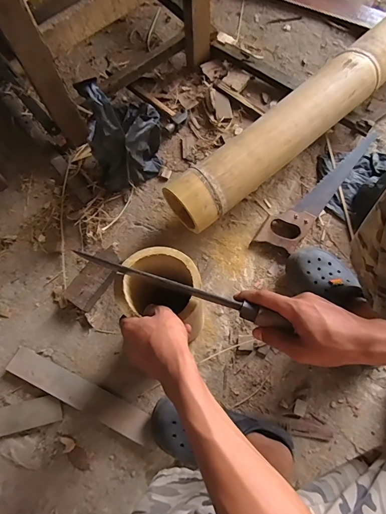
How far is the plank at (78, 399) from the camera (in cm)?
67.7
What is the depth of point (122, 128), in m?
0.651
